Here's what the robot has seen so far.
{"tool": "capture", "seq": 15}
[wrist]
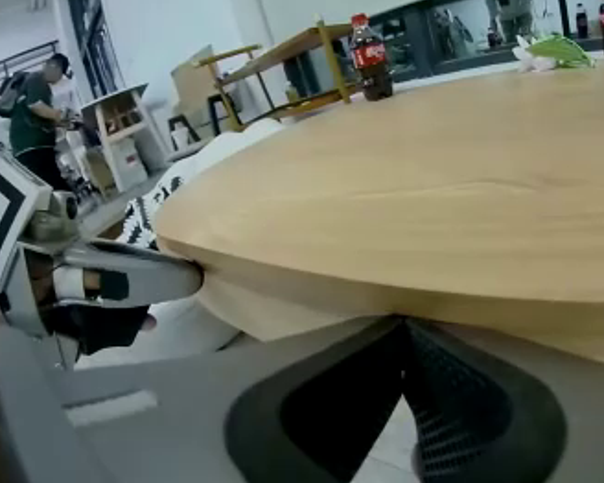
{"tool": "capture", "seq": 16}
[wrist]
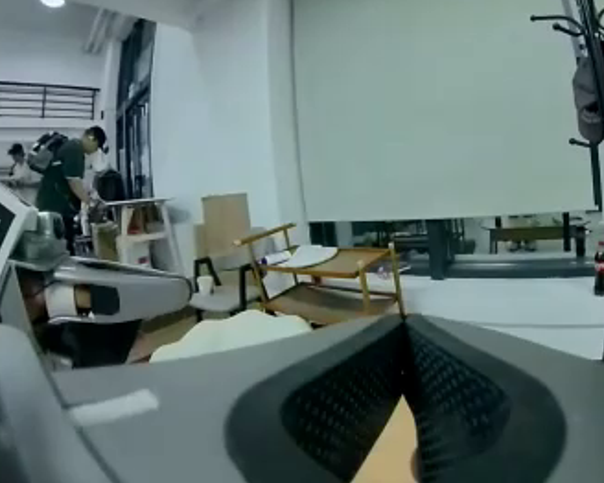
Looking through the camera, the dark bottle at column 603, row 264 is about 71.0 cm away.
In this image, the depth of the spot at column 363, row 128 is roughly 149.8 cm.
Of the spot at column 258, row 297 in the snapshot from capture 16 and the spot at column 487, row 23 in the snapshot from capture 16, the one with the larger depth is the spot at column 258, row 297 in the snapshot from capture 16.
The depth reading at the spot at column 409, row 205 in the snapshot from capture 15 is 11.7 cm.
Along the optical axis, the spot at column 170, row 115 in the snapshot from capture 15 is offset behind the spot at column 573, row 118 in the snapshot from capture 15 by 230.5 cm.
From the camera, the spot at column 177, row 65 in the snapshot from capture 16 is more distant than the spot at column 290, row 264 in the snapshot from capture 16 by 133.3 cm.
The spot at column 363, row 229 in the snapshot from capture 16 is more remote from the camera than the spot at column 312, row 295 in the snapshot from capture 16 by 57.4 cm.
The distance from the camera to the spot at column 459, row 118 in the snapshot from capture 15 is 19.1 cm.
